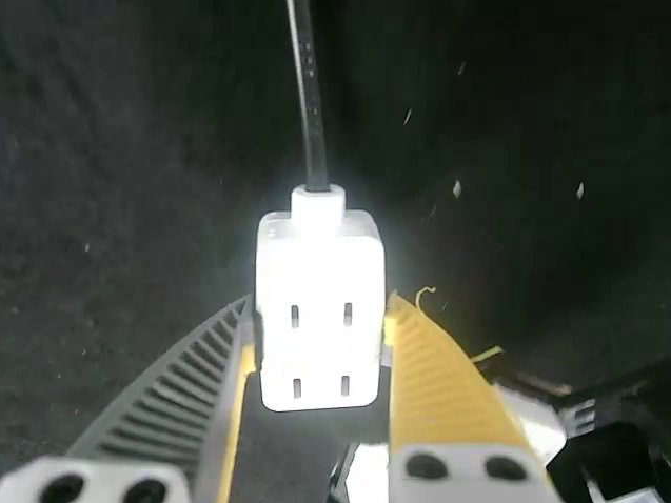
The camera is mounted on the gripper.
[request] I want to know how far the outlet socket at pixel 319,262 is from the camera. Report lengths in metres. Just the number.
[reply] 0.111
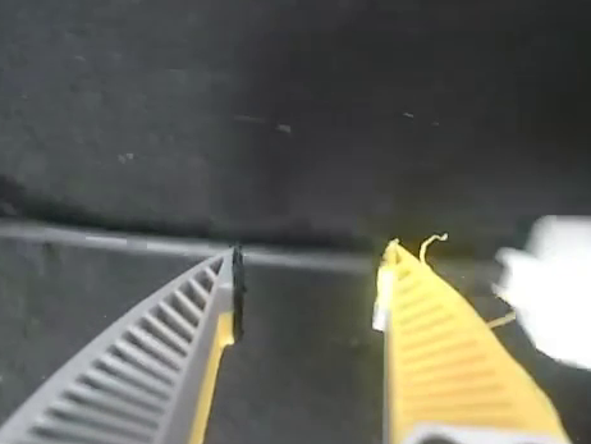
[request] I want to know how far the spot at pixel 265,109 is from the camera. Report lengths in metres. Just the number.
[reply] 0.129
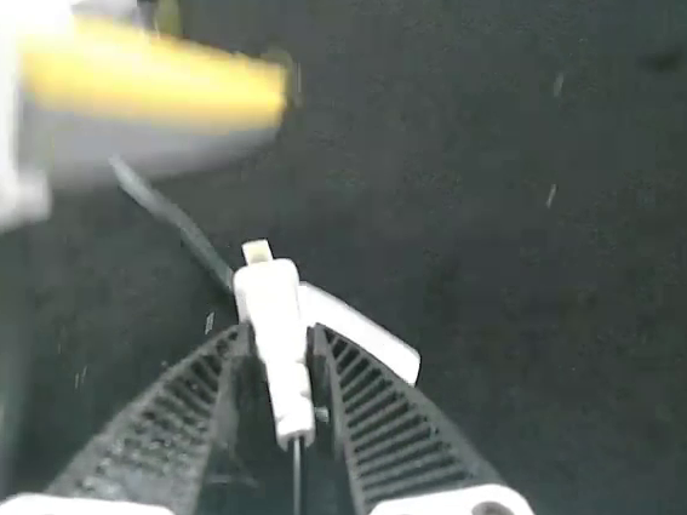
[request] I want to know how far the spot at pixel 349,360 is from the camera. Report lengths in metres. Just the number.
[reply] 0.120
